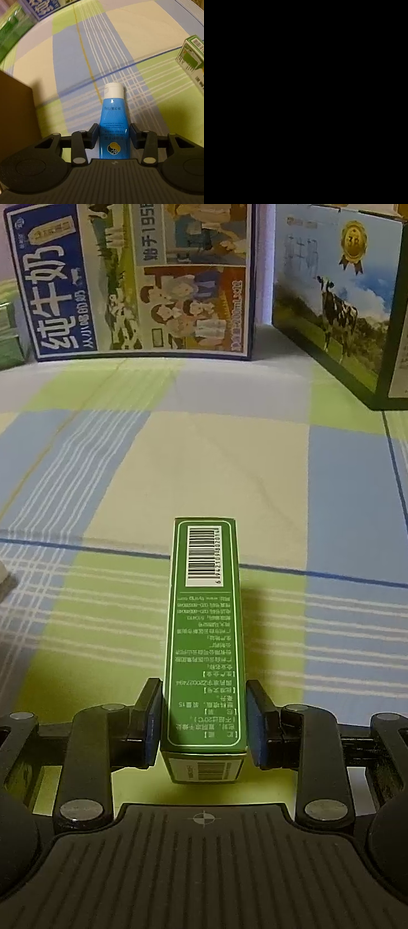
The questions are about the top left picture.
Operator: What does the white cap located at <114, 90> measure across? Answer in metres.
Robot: My estimate is 0.028 metres.
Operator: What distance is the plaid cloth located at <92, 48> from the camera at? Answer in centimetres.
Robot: That's 21.6 centimetres.
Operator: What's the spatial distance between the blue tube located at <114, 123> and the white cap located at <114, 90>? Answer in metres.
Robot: ~0.044 metres
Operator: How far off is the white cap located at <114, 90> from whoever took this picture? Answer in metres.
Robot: Maybe 0.160 metres.
